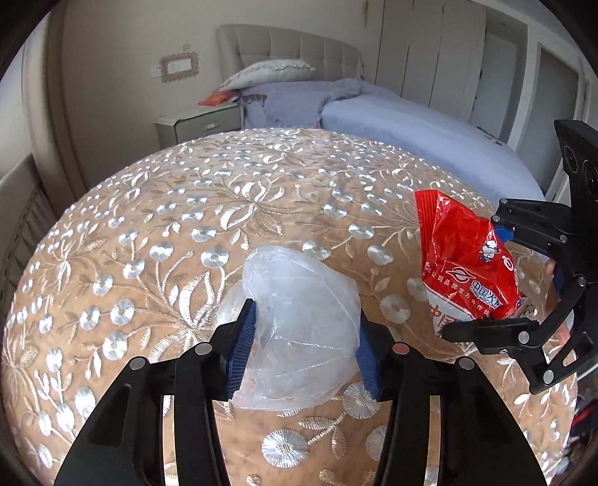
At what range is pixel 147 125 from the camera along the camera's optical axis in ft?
3.628

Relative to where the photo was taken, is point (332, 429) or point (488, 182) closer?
point (332, 429)

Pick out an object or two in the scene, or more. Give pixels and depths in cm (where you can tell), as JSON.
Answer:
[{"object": "embroidered tablecloth", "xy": [186, 232], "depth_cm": 20.7}, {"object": "red wrapper", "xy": [464, 261], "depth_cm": 9.5}, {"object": "crumpled clear plastic bag", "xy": [299, 325]}, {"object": "nightstand", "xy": [197, 124], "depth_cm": 109.7}]

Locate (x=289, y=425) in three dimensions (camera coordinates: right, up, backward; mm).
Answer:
(-6, -100, -98)

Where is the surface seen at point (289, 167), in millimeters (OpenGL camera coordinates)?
(-14, 106, -315)

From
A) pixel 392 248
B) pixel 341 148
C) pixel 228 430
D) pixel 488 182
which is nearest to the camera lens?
pixel 228 430

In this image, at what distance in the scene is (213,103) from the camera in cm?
122.3

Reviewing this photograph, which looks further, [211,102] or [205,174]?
[211,102]

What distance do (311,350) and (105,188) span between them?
401 mm

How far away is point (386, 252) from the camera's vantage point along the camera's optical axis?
0.201m

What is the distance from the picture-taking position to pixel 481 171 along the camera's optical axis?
637mm

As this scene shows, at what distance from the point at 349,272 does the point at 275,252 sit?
82 millimetres

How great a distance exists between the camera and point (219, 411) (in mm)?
100

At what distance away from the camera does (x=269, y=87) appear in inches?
45.53

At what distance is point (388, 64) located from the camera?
2.447 m

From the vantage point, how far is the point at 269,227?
0.217 meters

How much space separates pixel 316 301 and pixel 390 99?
2032mm

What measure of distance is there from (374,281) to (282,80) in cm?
148.5
